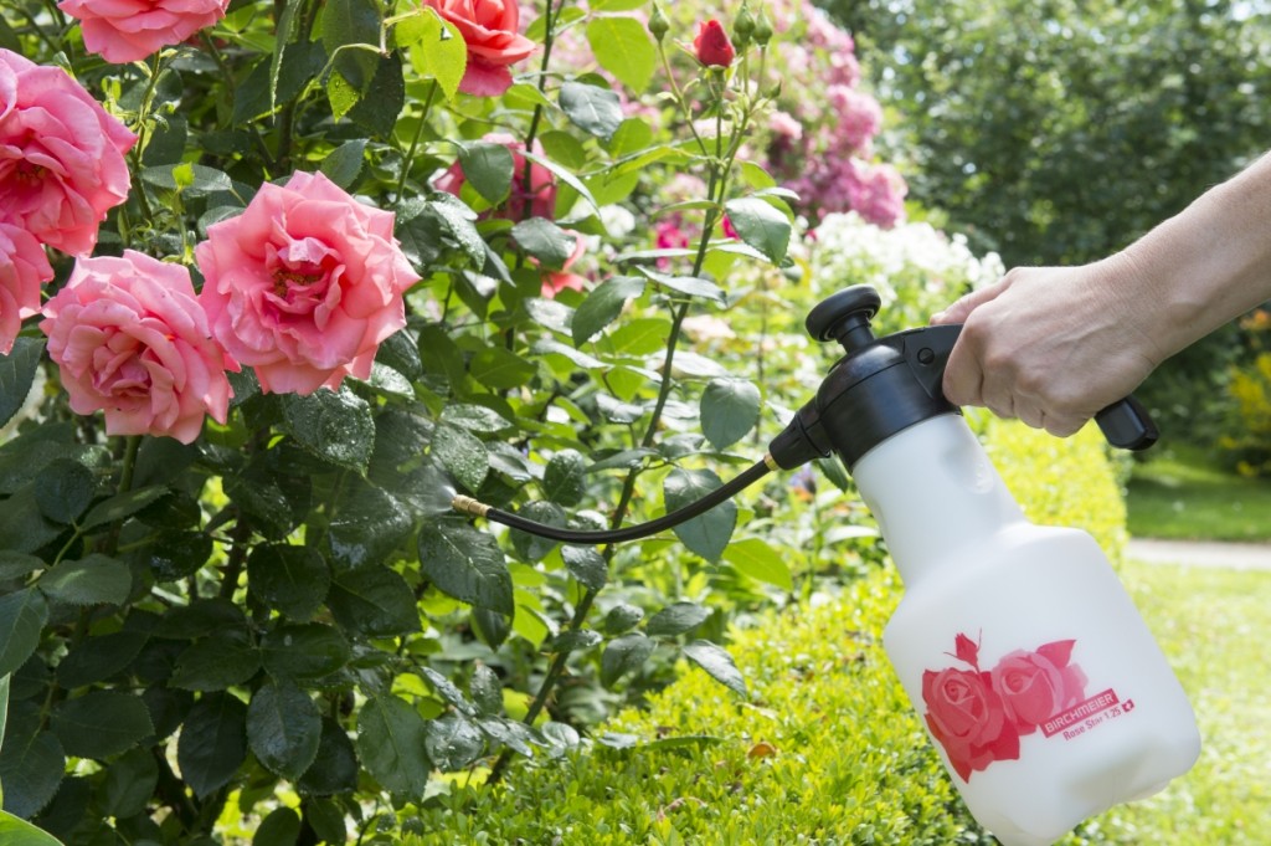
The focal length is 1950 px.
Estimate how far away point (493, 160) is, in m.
0.998
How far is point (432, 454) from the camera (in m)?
0.957
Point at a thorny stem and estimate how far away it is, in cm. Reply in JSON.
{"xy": [653, 420], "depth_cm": 106.0}
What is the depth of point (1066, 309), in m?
0.809
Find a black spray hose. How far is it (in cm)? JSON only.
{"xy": [623, 532], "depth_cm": 88.8}
